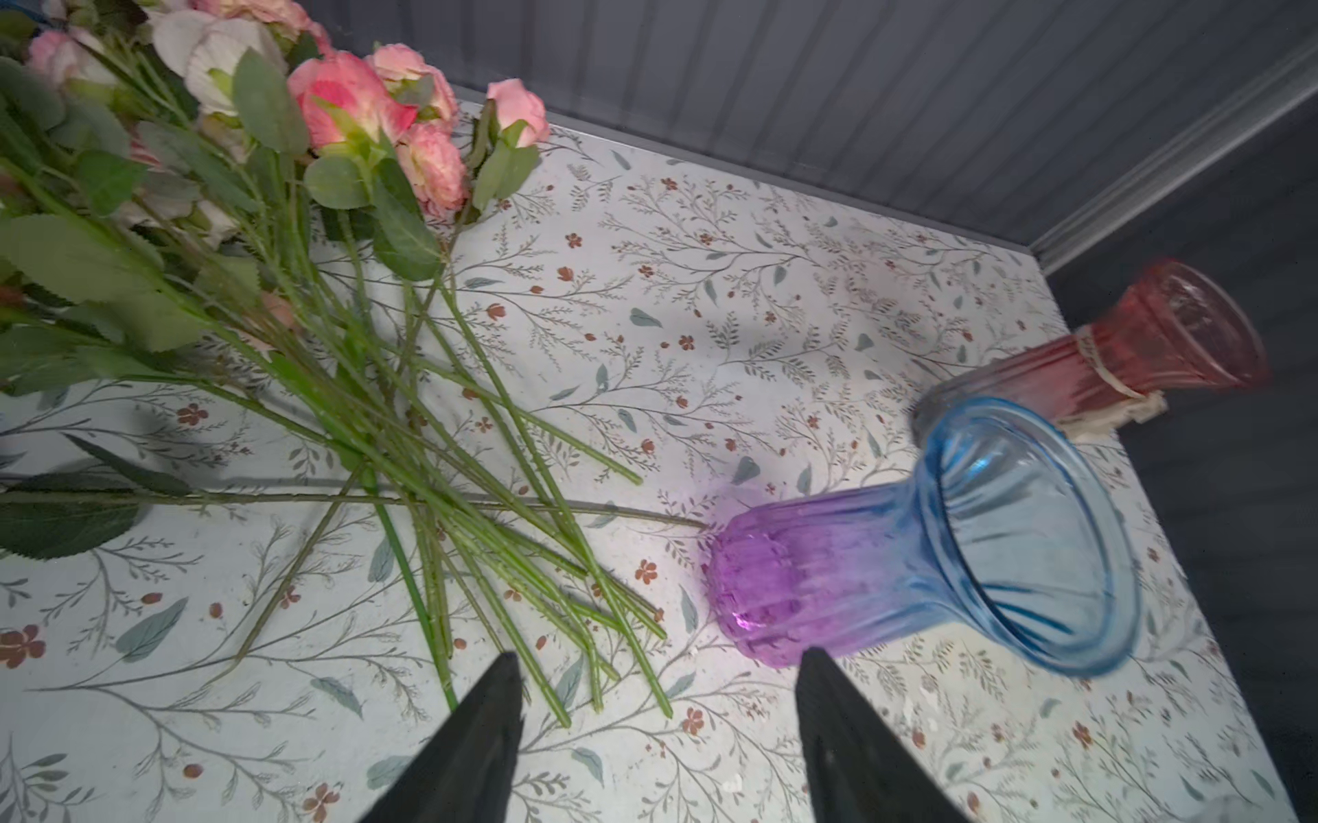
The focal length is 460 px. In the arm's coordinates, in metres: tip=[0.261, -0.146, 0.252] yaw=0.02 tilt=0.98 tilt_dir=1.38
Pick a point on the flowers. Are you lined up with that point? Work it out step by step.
Flowers: at (355, 401)
Going straight down, the gripper lands at: (541, 672)
Error right in the picture ≈ -0.140 m
Error up in the picture ≈ 0.149 m
Picture right, in the arm's axes = (cos(yaw), sin(yaw)) = (cos(0.02), sin(0.02)) = (1.000, 0.020)
Picture up, in the arm's axes = (-sin(yaw), cos(yaw)) = (-0.020, 1.000)
Move = error right × picture right + error up × picture up = -0.140 × (1.000, 0.020) + 0.149 × (-0.020, 1.000) = (-0.143, 0.146) m
Target = tip + move = (0.261, -0.146) + (-0.143, 0.146) = (0.118, 0.000) m
Distance to move = √((-0.143)² + 0.146²) = 0.204 m
Lined up (within 0.02 m)? 0.204 ≥ 0.02, so no
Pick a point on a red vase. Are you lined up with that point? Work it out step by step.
Red vase: at (1113, 364)
Going straight down, the gripper lands at: (541, 672)
Error right in the picture ≈ 0.370 m
Error up in the picture ≈ 0.184 m
Picture right, in the arm's axes = (cos(yaw), sin(yaw)) = (cos(0.02), sin(0.02)) = (1.000, 0.020)
Picture up, in the arm's axes = (-sin(yaw), cos(yaw)) = (-0.020, 1.000)
Move = error right × picture right + error up × picture up = 0.370 × (1.000, 0.020) + 0.184 × (-0.020, 1.000) = (0.366, 0.191) m
Target = tip + move = (0.261, -0.146) + (0.366, 0.191) = (0.627, 0.045) m
Distance to move = √(0.366² + 0.191²) = 0.413 m
Lined up (within 0.02 m)? 0.413 ≥ 0.02, so no
